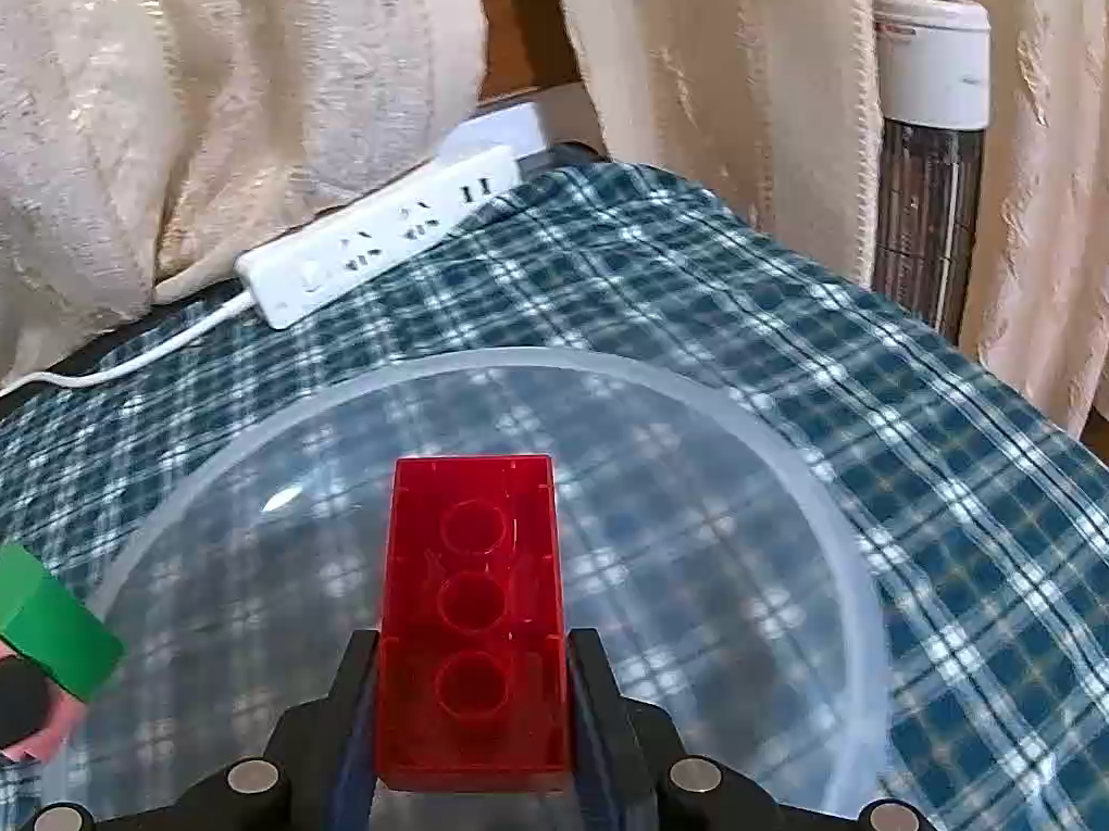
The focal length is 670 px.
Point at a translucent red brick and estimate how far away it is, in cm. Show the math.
Position in the image: (474, 644)
Edge pixels: (379, 623), (564, 623)
Size in pixels = 564 - 379 = 185 px
Real size: about 3.3 cm
Depth = focal length * real size / size in pixels = 670 * 3.3 / 185 = 12.0 cm
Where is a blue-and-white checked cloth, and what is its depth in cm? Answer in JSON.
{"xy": [1020, 578], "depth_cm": 14.6}
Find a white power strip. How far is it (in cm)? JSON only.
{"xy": [385, 243], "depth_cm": 38.2}
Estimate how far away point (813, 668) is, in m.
0.151
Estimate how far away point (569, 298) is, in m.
0.312
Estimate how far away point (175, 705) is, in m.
0.197
